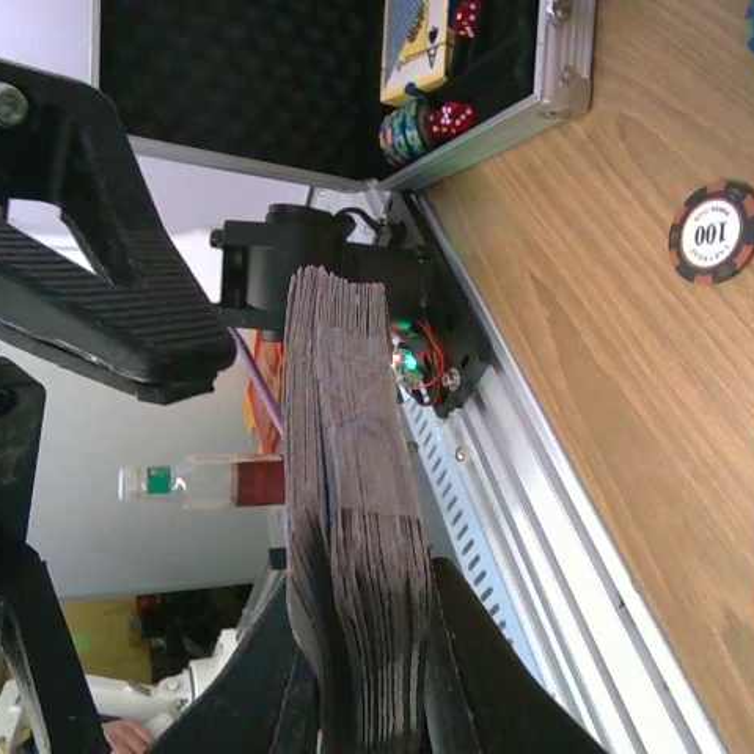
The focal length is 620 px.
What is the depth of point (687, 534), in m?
0.251
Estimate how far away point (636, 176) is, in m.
0.280
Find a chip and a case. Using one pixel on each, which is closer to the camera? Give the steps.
Chip: pixel (715, 234), depth: about 23.9 cm
Case: pixel (258, 87), depth: about 44.5 cm
Compare the depths: 23.9 < 44.5
Answer: chip
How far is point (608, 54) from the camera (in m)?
0.298
